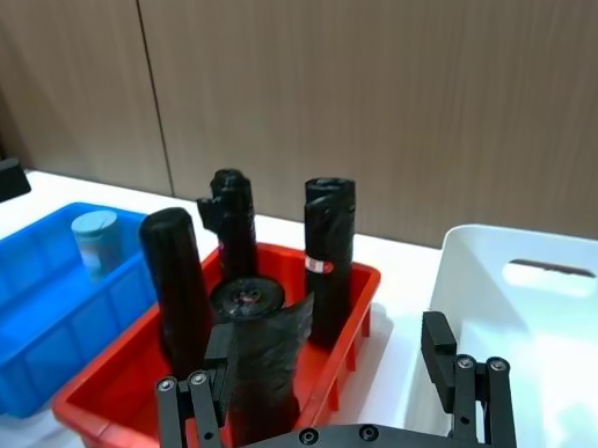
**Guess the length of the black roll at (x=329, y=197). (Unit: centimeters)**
16.4 cm

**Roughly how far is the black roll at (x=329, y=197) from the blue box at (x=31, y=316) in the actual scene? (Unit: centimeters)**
37.1 cm

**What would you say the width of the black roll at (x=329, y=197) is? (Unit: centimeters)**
4.2 cm

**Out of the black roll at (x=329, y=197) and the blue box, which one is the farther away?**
the blue box

